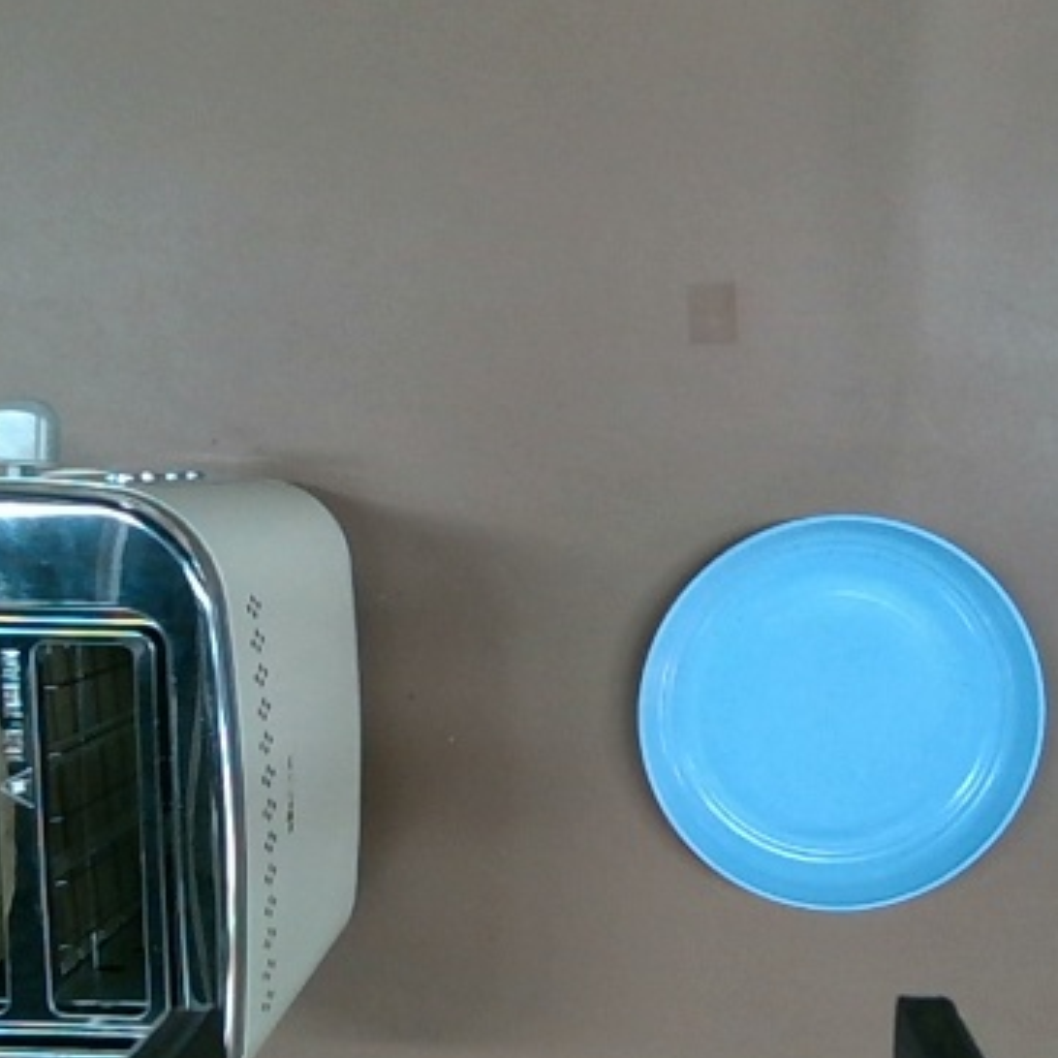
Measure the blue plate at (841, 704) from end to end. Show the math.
Physical size ≈ 19.7 cm
Opposite edges: (640, 712), (1044, 712)
Size in pixels = 1044 − 640 = 404 px
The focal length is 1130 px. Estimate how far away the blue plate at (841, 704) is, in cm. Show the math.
Distance = focal length × physical size / size in pixels = 1130 × 19.7 / 404 = 55.1 cm
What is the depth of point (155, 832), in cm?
40.4
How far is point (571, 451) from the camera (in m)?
0.56
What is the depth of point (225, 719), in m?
0.40
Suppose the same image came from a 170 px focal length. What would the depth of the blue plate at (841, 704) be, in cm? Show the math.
Distance = focal length × physical size / size in pixels = 170 × 19.7 / 404 = 8.3 cm
